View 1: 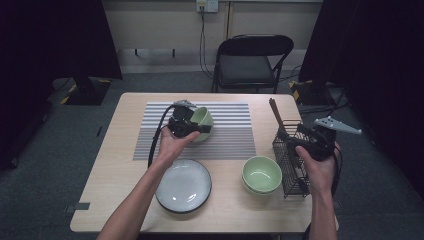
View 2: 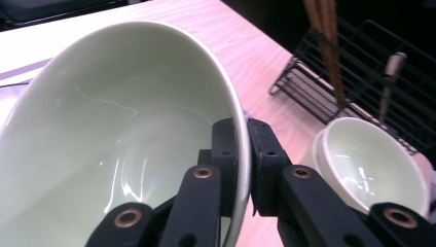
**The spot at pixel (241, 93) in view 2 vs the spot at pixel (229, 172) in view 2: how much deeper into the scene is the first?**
29.2 cm

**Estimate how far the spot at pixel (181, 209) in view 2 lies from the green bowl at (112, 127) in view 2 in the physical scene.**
11.6 cm

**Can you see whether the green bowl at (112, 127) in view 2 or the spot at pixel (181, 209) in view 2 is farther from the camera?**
The green bowl at (112, 127) in view 2

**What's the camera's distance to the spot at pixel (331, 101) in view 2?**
41.0 cm

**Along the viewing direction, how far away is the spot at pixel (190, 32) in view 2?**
41.9 cm

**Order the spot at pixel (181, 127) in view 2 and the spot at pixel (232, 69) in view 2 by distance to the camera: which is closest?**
The spot at pixel (181, 127) in view 2

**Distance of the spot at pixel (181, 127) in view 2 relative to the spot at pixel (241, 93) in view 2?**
24.0 cm

